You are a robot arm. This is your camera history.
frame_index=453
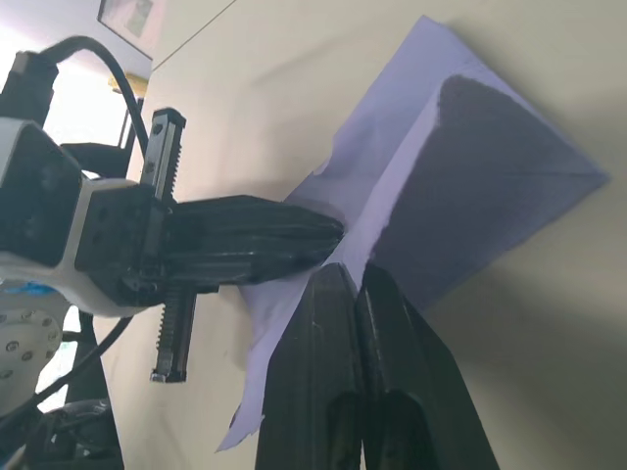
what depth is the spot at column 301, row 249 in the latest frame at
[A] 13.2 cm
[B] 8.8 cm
A
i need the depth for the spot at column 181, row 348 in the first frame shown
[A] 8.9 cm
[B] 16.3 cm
B
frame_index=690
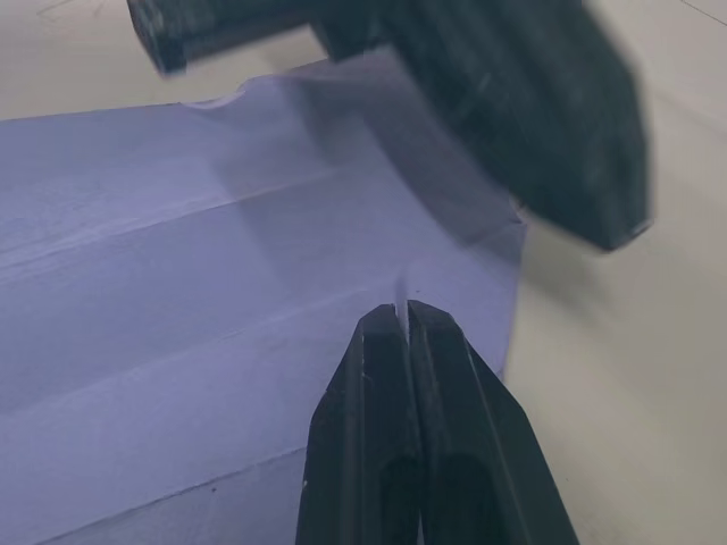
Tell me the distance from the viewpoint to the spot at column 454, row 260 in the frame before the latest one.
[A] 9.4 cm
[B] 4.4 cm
A
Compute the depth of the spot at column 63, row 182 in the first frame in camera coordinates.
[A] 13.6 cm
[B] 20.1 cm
A
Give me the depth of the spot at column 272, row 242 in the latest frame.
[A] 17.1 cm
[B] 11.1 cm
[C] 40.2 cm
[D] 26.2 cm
B
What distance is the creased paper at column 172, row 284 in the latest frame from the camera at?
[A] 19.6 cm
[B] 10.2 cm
B
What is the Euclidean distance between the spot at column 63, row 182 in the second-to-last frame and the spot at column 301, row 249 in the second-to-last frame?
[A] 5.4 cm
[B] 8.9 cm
B
